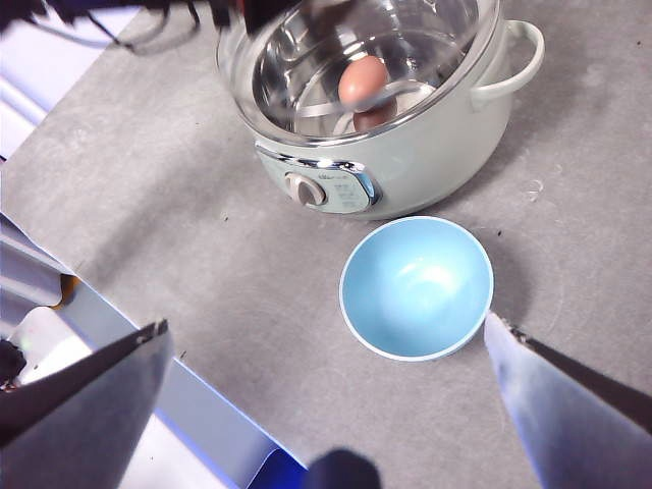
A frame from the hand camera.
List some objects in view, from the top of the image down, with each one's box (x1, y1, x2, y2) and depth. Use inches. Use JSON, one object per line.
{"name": "brown egg", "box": [338, 55, 388, 104], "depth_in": 17.0}
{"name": "brown egg", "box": [352, 98, 397, 131], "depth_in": 18.0}
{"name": "light blue bowl", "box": [339, 217, 493, 362], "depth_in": 15.8}

